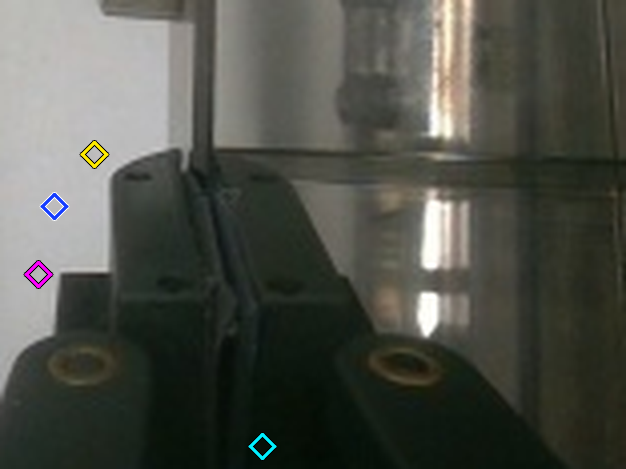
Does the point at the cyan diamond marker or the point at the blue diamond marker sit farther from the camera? point at the blue diamond marker
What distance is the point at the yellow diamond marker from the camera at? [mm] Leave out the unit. 189
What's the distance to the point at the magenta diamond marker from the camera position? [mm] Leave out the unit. 183
